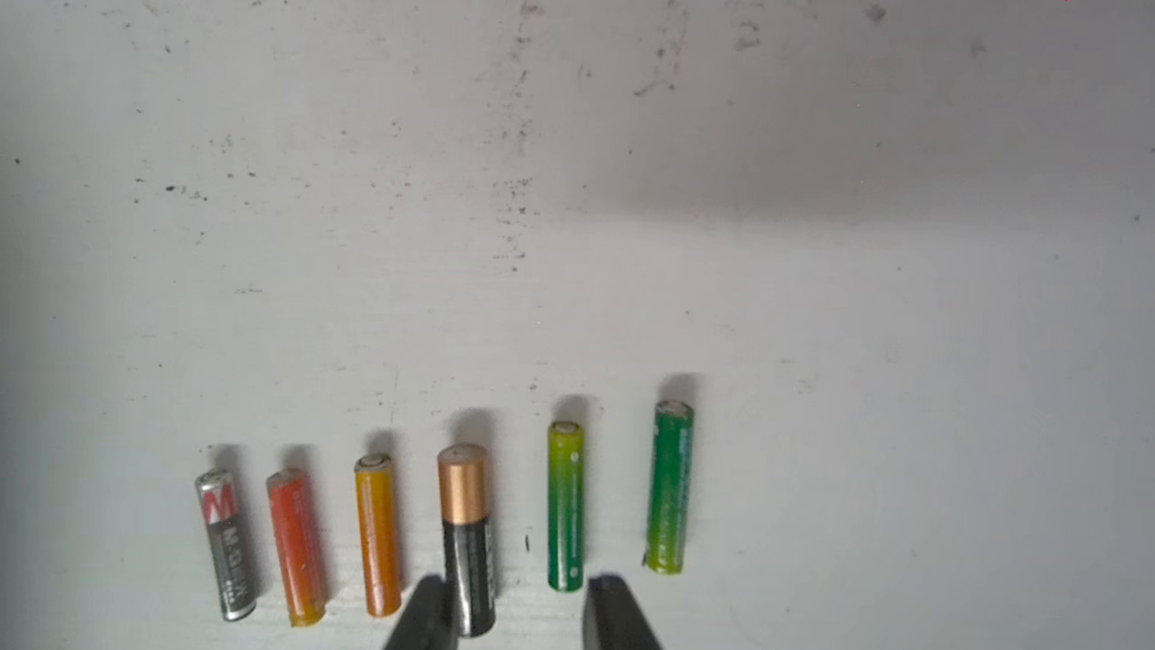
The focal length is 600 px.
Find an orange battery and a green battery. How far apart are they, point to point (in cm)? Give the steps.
Orange battery: at (287, 484), depth ≈ 17.5 cm
Green battery: at (673, 418), depth ≈ 15.8 cm
Gap across the image ≈ 11.0 cm
Depth gap = 17.5 - 15.8 = 1.7 cm
Straight-line distance = √(gap across the image² + depth gap²) = √(11.0² + 1.7²) = 11.1 cm
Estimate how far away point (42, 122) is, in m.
0.182
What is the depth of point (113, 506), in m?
0.193
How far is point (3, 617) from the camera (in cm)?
20.3
